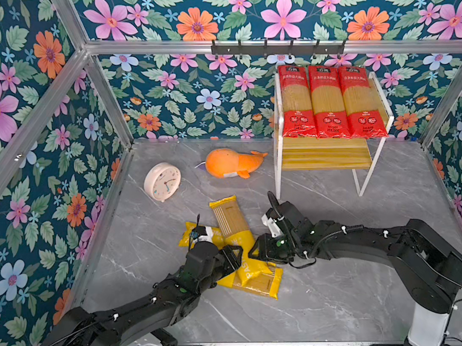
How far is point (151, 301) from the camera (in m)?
0.578
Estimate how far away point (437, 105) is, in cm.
113.4
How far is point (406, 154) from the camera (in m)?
1.187
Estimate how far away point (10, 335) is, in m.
0.713
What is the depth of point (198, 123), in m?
1.208
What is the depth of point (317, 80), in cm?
89.2
